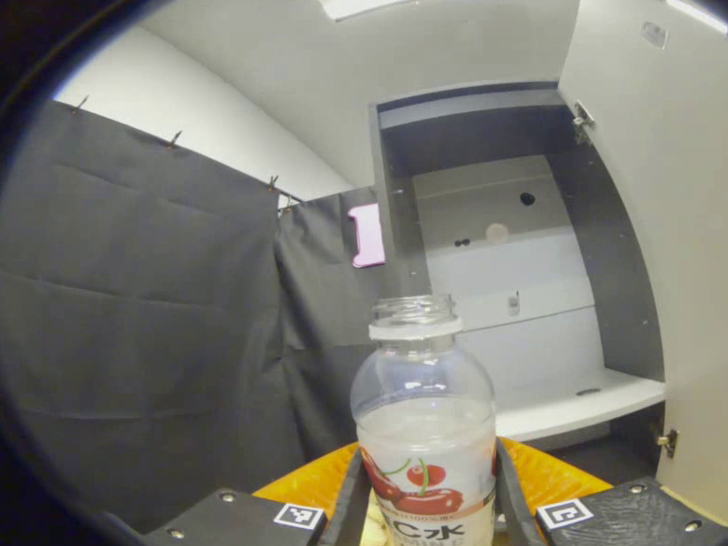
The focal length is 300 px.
Measured from the camera, the spot at pixel (443,448) is 7.9 cm away.
The range from the camera to the spot at pixel (595,164) is 25.8 cm.
Measured from the camera, the spot at pixel (658,349) is 18.3 cm away.
